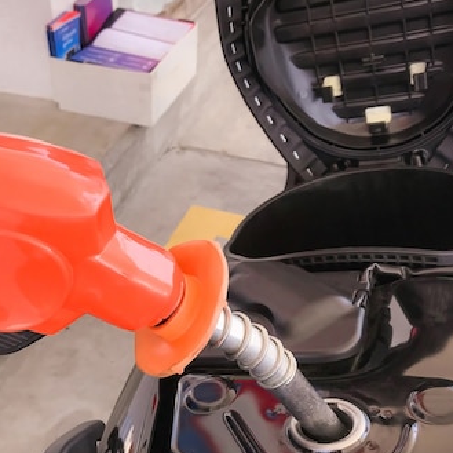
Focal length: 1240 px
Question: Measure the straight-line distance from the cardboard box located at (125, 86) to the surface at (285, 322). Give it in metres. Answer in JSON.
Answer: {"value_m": 0.758}

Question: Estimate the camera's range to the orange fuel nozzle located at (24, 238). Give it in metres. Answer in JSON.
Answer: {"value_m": 0.609}

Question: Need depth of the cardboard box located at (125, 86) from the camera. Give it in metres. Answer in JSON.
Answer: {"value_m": 1.480}

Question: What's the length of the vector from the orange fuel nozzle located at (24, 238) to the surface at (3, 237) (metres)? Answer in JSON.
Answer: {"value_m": 0.010}

